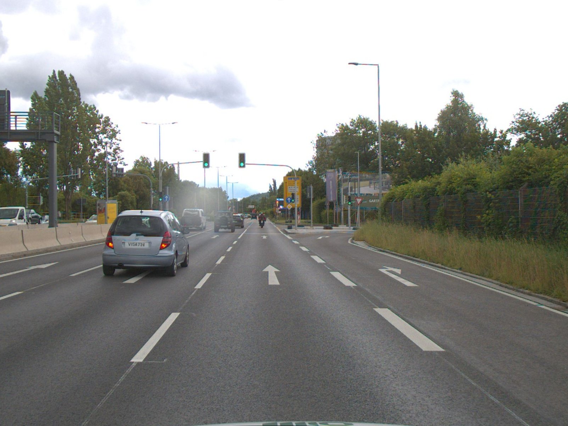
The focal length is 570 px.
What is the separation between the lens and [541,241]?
15361 mm

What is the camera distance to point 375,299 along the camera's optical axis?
10754 mm

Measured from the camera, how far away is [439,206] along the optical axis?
86.6 feet

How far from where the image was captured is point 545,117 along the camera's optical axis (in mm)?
77590

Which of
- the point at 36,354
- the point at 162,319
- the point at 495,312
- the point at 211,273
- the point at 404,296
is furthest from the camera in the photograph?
the point at 211,273

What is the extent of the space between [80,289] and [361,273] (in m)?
7.22

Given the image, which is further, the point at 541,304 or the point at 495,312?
the point at 541,304

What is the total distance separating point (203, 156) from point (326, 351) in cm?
4605

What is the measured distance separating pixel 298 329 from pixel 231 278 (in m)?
6.64

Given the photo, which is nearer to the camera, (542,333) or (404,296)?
(542,333)

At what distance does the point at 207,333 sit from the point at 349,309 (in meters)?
2.92

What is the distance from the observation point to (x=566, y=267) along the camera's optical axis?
11531 mm

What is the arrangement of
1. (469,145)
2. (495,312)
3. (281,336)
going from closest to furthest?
(281,336)
(495,312)
(469,145)

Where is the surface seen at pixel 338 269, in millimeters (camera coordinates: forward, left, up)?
(16400, -1544, -1539)

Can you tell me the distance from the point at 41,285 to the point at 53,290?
2.34ft

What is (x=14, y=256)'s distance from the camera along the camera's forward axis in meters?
18.6

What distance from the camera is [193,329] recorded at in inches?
302

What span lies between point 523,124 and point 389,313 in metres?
75.0

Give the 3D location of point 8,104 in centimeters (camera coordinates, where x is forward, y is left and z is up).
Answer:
(3310, 1601, 600)

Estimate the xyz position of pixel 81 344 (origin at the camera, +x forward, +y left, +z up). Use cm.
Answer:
(674, 239, -147)

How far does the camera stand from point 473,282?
13.6m

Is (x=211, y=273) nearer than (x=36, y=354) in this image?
No

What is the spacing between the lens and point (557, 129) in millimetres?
77753
